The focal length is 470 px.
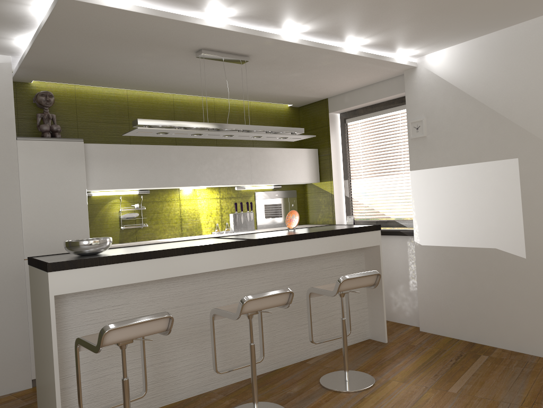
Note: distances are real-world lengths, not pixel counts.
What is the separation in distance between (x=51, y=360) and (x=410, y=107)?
3870mm

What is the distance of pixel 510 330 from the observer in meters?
4.07

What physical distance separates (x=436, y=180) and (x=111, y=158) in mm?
3148

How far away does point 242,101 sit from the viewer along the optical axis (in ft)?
19.0

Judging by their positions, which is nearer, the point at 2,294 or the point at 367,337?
the point at 2,294

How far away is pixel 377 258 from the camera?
453 centimetres

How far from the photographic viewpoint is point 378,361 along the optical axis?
401 cm

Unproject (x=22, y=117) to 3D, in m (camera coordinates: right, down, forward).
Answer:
(-2.31, -0.80, 4.35)

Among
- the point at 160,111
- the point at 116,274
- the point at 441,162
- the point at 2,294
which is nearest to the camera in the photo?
the point at 116,274

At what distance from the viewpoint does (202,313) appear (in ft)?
11.8

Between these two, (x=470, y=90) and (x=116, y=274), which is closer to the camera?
(x=116, y=274)

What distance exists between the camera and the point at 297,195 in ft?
20.6

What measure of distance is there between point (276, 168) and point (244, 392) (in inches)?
112

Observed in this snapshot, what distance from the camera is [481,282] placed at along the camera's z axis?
426 cm

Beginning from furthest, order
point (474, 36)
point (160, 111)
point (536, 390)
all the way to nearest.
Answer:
1. point (160, 111)
2. point (474, 36)
3. point (536, 390)

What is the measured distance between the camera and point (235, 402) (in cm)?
336

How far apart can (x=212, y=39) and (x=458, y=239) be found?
9.34 ft

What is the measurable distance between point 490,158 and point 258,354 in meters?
2.62

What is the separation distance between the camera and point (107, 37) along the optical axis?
11.1 feet

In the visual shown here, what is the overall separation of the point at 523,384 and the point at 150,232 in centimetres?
366

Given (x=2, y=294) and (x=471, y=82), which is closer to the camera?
(x=2, y=294)

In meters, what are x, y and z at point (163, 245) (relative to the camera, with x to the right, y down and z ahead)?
(-0.85, 0.32, 3.67)

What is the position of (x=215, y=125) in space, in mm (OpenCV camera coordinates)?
(-452, -632, 3802)
